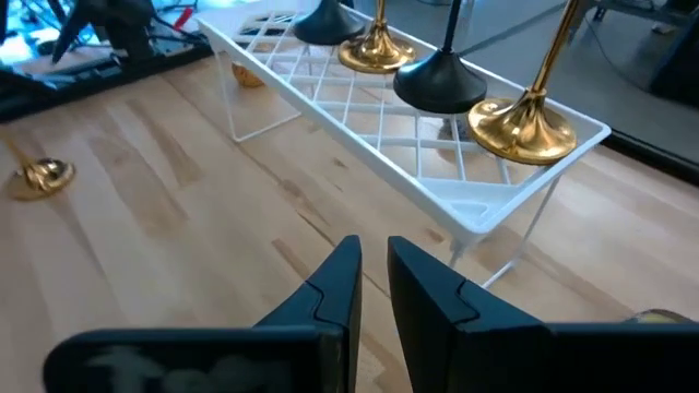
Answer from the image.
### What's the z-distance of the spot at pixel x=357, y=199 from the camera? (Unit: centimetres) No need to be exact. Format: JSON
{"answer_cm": 39}

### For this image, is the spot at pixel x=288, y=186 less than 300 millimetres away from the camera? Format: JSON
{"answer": false}

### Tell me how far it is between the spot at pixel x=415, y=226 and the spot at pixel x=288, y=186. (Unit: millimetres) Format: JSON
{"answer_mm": 147}

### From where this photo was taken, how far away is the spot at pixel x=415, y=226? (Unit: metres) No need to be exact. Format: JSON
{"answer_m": 0.36}

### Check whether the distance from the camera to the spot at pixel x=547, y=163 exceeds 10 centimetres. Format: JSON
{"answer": true}

